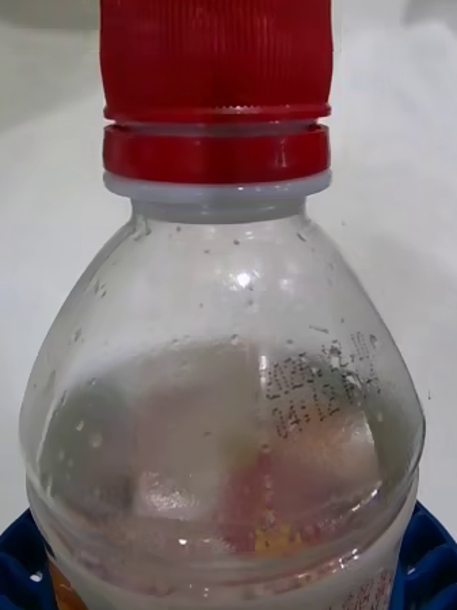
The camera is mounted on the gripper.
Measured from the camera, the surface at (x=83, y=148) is 35.5 centimetres away.
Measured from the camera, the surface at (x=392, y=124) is 44.5 centimetres away.
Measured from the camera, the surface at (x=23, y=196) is 32.8 centimetres away.
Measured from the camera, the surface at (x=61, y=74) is 37.9 centimetres away.
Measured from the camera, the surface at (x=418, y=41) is 50.6 centimetres away.
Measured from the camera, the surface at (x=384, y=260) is 37.9 centimetres away.
